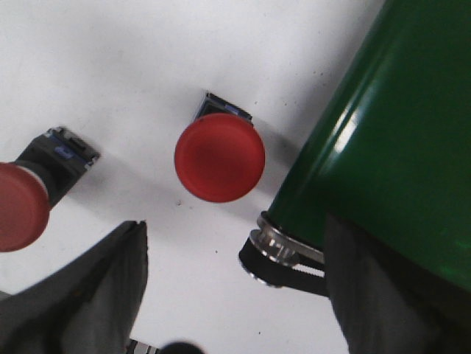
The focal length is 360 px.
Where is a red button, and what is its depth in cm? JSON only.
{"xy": [219, 151], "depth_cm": 14.9}
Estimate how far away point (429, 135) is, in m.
0.162
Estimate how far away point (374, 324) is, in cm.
8.6
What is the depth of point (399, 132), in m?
0.160
